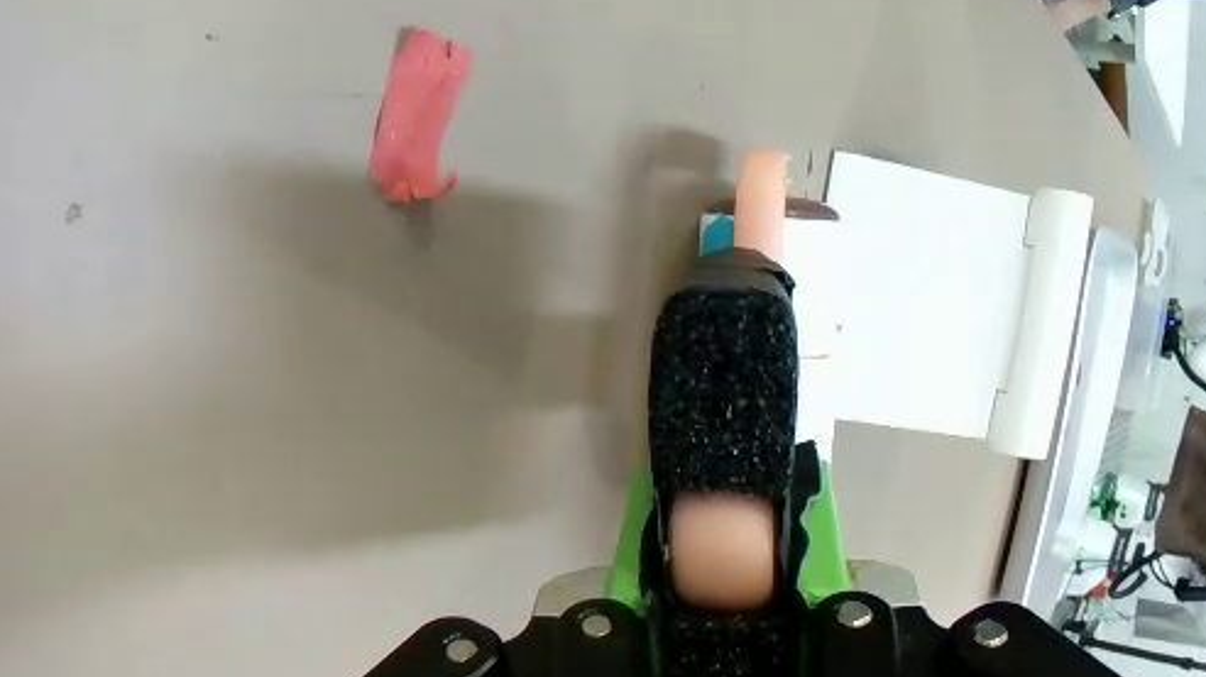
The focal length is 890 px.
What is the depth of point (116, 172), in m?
0.138
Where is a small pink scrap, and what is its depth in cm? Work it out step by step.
Location: (417, 111)
Edge pixels: (409, 204), (430, 30)
Size in the image = √((430 - 409)² + (204 - 30)²) = 175 px
True size ≈ 3.9 cm
Depth = focal length · true size / size in the image = 890 · 3.9 / 175 = 19.8 cm
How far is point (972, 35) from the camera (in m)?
0.450
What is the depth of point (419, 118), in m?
0.189
